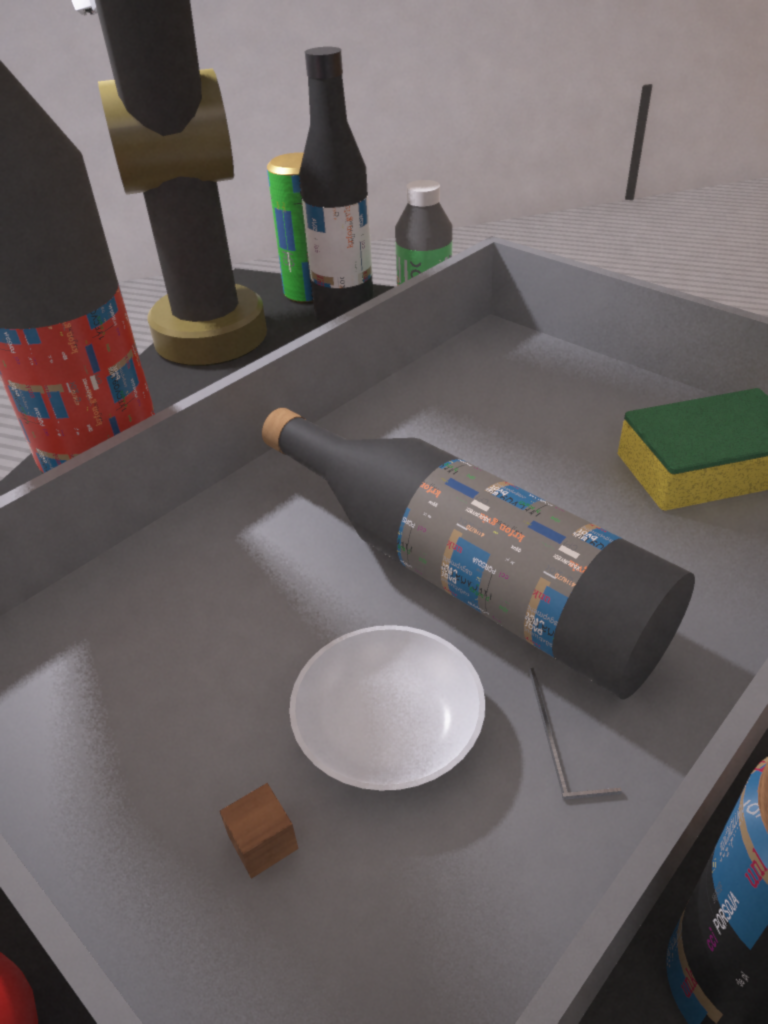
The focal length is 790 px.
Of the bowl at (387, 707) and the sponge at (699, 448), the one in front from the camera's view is the bowl.
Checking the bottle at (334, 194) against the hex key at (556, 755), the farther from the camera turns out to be the bottle.
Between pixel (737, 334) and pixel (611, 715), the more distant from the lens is pixel (737, 334).
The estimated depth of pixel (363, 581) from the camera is 50.7 centimeters.
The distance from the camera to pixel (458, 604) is 48.9 centimeters.
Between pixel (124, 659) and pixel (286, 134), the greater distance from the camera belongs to pixel (286, 134).
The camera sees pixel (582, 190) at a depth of 308.8 centimeters.
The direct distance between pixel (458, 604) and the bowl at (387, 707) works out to 8.9 centimeters.
